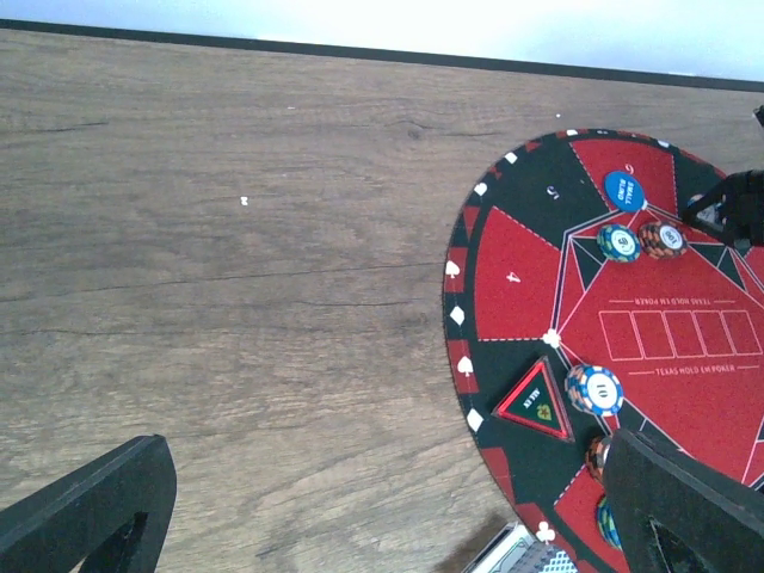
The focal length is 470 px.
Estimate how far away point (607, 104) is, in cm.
54.8
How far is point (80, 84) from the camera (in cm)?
37.6
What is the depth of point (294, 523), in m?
0.301
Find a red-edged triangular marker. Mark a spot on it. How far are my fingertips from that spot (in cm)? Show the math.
Where the fingertips would meet: pixel (389, 461), depth ≈ 9.5 cm
Red-edged triangular marker: pixel (531, 405), depth ≈ 37.0 cm
Ahead = object depth − fingertip depth = 37.0 − 9.5 = 27.5 cm
Right of the fingertips ≈ 11.4 cm
Down from the fingertips ≈ 5.6 cm
Distance = √(ahead² + right² + down²) = √(27.5² + 11.4² + 5.6²) = 30.3 cm
